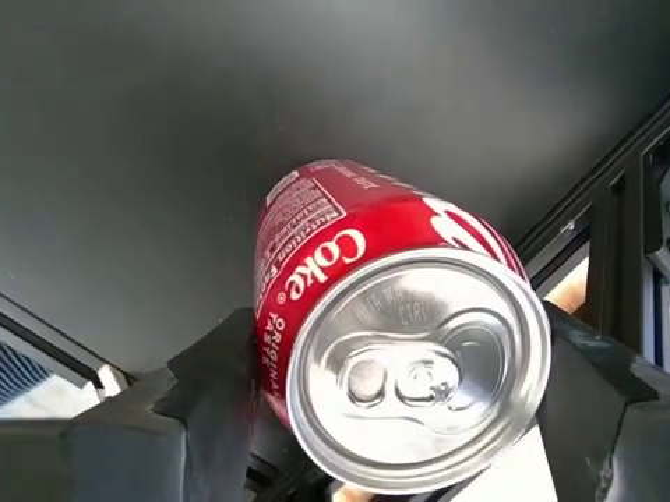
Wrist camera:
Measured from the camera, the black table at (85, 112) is 18 centimetres away.
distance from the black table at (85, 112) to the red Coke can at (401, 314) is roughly 16 centimetres
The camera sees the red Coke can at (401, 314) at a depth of 8 centimetres.
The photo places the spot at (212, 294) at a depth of 21 centimetres.
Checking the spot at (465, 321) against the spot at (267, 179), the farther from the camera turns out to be the spot at (267, 179).
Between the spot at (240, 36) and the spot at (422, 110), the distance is 8 centimetres.
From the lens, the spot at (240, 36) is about 17 centimetres away.
